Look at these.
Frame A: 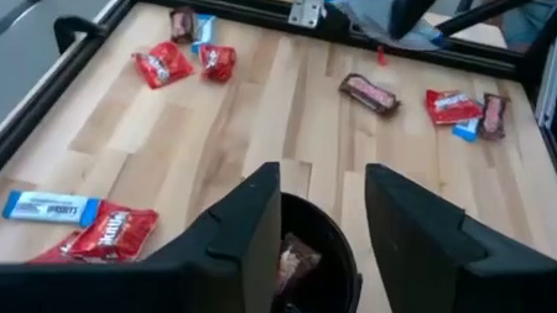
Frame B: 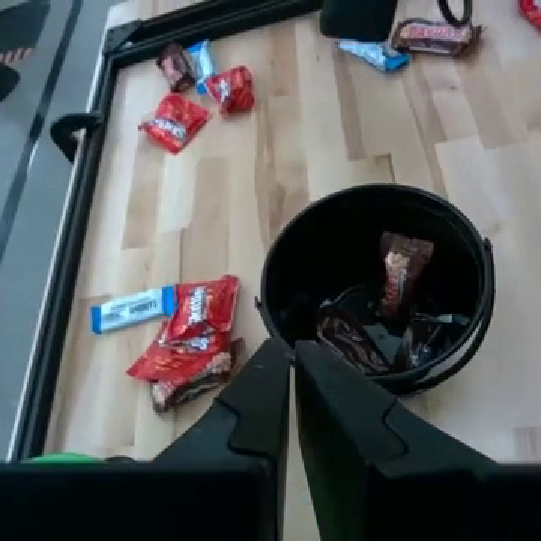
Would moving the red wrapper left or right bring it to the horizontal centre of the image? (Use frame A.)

Right

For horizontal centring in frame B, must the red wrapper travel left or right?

Right

